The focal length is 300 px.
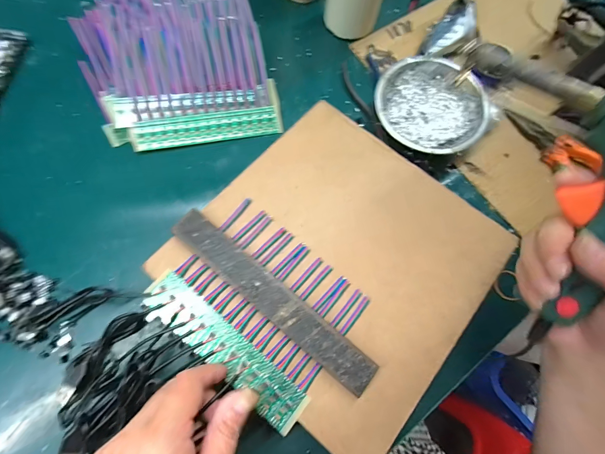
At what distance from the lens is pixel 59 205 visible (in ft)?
1.035

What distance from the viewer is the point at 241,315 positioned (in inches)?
10.40

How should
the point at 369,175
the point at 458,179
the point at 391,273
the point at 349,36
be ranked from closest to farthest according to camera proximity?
the point at 391,273 < the point at 369,175 < the point at 458,179 < the point at 349,36

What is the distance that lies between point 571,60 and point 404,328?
17.60 inches

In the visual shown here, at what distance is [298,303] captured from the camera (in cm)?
25.6

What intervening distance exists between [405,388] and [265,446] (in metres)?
0.133

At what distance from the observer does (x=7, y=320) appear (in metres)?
0.278

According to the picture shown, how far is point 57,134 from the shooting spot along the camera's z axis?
342mm

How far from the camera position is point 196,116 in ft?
1.137

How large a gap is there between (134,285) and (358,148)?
0.269 m

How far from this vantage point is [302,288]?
0.891 feet

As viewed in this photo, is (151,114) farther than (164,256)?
Yes

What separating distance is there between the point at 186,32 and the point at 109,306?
0.982ft

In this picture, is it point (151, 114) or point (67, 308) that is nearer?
point (67, 308)

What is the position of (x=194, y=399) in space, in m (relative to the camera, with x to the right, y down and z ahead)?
(-0.069, 0.110, 0.194)

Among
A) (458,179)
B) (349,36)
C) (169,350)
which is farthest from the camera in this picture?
(349,36)

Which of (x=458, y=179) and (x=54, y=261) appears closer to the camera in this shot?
(x=54, y=261)

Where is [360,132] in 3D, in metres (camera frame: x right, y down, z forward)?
(0.064, -0.104, 0.334)

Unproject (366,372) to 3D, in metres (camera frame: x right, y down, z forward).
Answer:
(0.051, 0.116, 0.242)

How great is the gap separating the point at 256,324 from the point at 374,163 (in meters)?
0.201

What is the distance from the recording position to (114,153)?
1.116 ft

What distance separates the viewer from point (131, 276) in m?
0.302

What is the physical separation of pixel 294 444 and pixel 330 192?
234 millimetres
